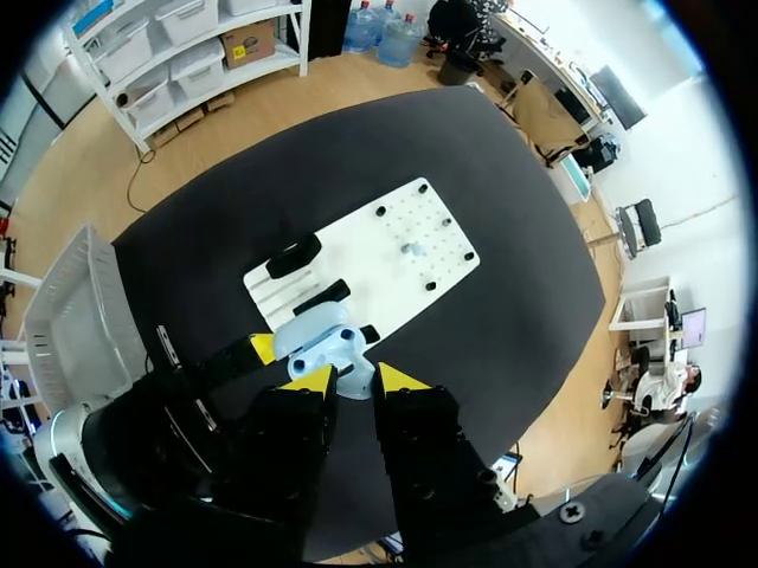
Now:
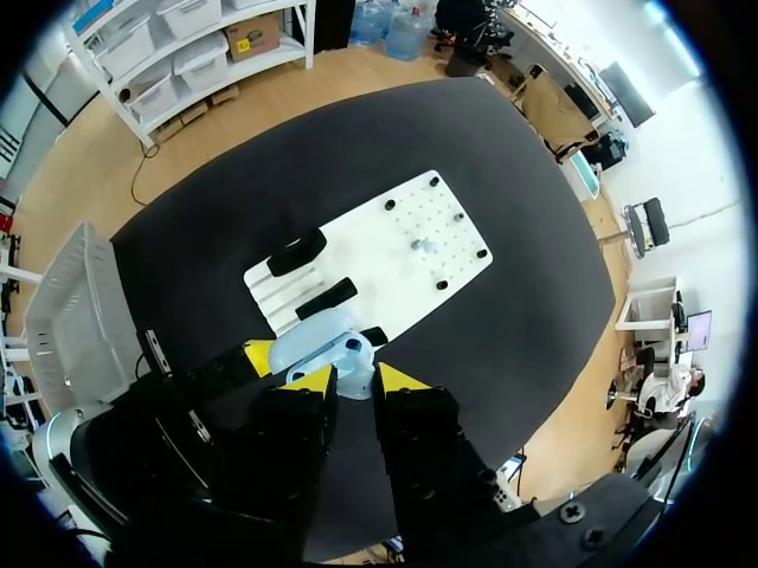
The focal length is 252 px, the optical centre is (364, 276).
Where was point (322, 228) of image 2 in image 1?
[318, 234]
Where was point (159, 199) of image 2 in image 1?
[159, 205]
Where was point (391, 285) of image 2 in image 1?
[382, 287]
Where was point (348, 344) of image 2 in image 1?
[343, 333]
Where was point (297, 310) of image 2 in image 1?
[295, 310]
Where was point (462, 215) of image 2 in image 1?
[450, 220]
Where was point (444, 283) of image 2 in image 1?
[433, 284]
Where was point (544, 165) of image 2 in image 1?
[533, 171]
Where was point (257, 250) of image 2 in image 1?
[256, 254]
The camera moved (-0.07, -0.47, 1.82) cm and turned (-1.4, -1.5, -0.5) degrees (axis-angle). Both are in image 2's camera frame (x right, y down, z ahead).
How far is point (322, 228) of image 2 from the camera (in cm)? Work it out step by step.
Match in image 1: (318, 234)
Lens distortion: small
Without the rotation = (318, 234) rotated by (1.4, 1.5, 0.5) degrees = (325, 227)
Disparity in x = 325 - 322 = 3 px, too small to triangulate
Estimated depth ~ 29.3 cm
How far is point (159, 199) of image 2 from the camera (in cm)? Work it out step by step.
Match in image 1: (159, 205)
Lens distortion: too large to triangulate
Estimated depth ~ 26.6 cm
